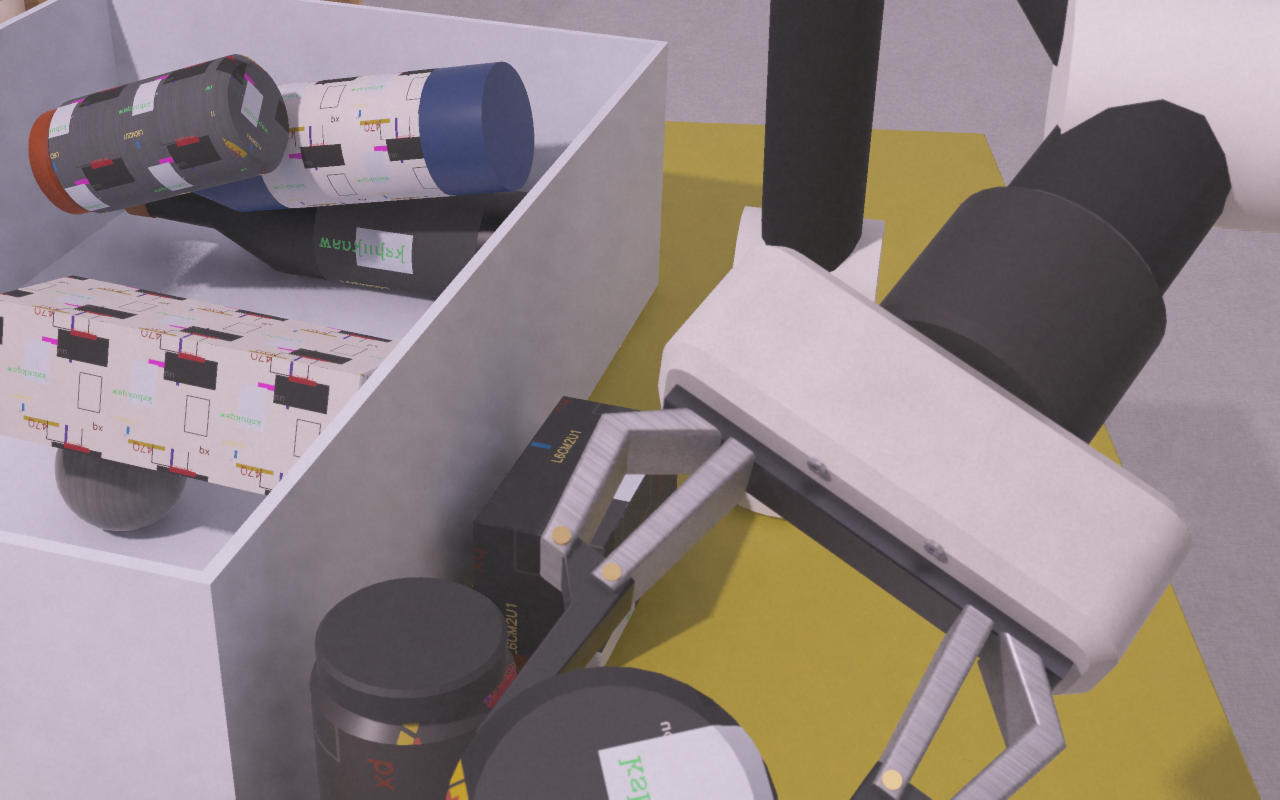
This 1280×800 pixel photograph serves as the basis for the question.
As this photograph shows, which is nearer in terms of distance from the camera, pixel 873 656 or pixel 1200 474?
pixel 873 656

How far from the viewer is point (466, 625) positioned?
0.597m

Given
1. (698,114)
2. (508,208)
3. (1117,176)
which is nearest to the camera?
(1117,176)

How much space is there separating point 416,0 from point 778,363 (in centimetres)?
356.8

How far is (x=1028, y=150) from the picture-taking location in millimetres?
3146

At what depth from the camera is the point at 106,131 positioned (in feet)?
3.165

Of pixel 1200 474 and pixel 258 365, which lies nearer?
pixel 258 365

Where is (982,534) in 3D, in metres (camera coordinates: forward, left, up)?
(0.397, -0.081, -0.032)

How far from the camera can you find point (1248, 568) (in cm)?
200.2

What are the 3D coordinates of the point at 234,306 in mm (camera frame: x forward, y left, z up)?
(1091, 263, 61)

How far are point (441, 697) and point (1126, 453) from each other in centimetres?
179.7

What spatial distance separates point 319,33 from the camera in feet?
3.663

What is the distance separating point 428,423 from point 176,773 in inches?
7.74

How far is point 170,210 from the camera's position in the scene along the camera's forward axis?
44.46 inches

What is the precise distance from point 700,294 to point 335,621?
58.1 cm

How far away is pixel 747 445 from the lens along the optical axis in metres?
0.419

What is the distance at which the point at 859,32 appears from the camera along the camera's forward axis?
2.442ft
